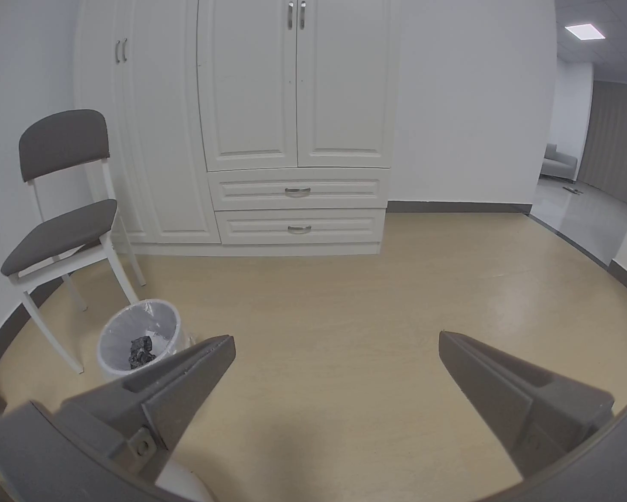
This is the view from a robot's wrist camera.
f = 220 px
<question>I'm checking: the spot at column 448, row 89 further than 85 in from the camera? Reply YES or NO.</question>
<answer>NO</answer>
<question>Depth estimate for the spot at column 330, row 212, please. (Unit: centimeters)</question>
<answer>99</answer>
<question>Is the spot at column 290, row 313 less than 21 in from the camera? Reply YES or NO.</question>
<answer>NO</answer>
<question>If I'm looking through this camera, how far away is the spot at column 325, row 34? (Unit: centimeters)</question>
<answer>59</answer>
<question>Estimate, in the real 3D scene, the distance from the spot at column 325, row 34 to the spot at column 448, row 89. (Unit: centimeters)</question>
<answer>101</answer>
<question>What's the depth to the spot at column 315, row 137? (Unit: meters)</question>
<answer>0.81</answer>
